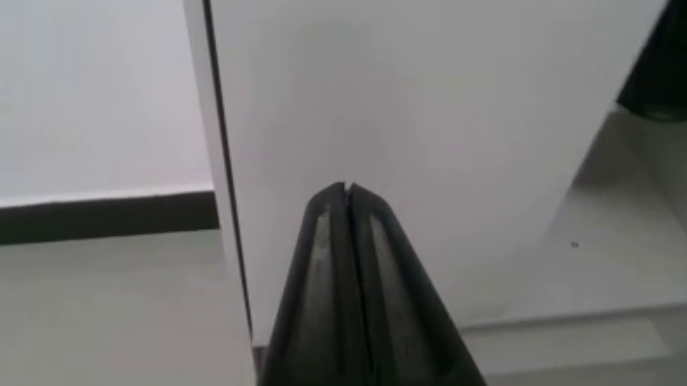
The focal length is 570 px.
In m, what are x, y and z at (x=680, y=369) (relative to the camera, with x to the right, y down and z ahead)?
(0.331, 0.175, 0.572)

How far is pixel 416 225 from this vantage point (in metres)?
0.350

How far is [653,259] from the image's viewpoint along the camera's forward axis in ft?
1.607

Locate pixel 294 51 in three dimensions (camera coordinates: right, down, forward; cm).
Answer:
(-2.2, -6.1, 24.9)

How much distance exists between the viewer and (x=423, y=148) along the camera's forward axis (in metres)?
0.304

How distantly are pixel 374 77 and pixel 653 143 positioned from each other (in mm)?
381

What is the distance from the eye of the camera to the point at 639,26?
0.883 feet

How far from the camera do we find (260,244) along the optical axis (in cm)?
33.6

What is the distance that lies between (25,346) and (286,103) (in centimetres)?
41.9

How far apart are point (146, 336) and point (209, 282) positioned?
0.269 ft

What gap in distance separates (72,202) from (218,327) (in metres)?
0.193

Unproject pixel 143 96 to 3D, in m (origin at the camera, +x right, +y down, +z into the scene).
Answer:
(-0.176, -0.085, 0.491)

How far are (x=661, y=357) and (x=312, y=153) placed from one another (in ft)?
1.557

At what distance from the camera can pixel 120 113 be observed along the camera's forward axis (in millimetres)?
498

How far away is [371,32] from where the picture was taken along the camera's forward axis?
250 millimetres

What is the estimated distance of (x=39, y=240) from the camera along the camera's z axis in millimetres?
567

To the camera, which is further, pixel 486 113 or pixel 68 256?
pixel 68 256

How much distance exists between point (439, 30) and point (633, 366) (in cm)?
46.5

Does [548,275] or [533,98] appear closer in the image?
[533,98]

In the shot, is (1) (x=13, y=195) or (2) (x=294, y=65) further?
(1) (x=13, y=195)

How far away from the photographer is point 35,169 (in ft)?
1.712
